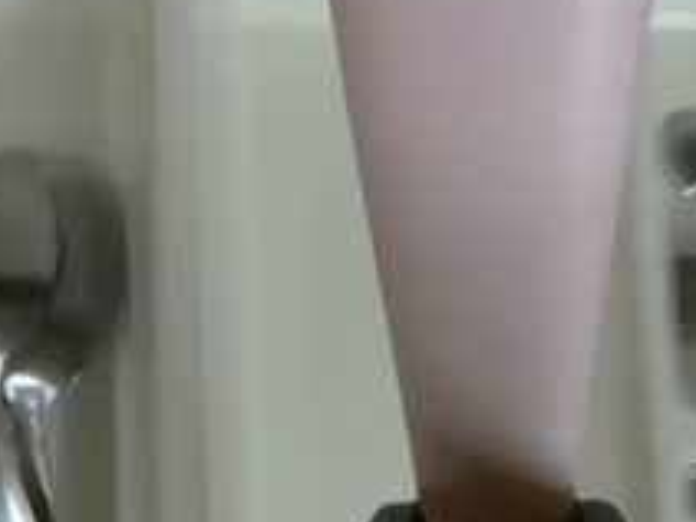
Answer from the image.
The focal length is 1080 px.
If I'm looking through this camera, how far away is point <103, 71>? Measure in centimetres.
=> Somewhere near 21.9 centimetres.
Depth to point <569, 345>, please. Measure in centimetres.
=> Looks like 8.7 centimetres.
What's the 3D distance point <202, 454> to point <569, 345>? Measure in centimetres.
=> About 14.2 centimetres.
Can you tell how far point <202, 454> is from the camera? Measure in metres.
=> Estimated at 0.219 metres.
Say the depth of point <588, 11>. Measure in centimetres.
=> Roughly 7.1 centimetres.
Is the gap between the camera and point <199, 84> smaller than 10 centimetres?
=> no
